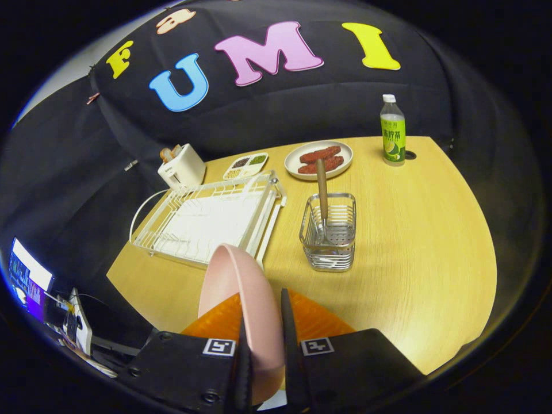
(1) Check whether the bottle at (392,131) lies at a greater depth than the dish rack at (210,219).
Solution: No
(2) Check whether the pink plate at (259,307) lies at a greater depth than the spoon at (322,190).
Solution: No
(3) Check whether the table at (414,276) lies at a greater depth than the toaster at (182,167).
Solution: No
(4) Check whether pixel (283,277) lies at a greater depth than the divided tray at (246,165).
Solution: No
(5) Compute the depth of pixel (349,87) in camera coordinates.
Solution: Approximately 49.3 cm.
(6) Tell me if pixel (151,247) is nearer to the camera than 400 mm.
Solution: No
